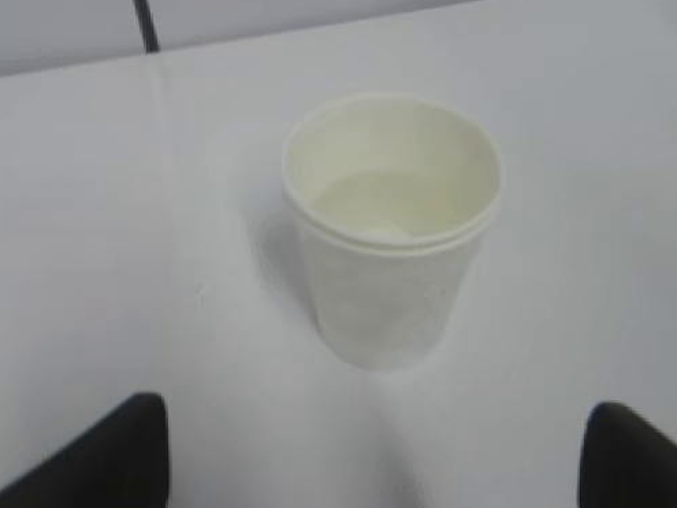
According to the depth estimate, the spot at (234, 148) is thirty-seven centimetres from the camera.
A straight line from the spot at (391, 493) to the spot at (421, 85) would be twenty-six centimetres long.
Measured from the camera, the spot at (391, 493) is twenty-three centimetres away.
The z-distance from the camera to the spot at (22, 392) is twenty-five centimetres.
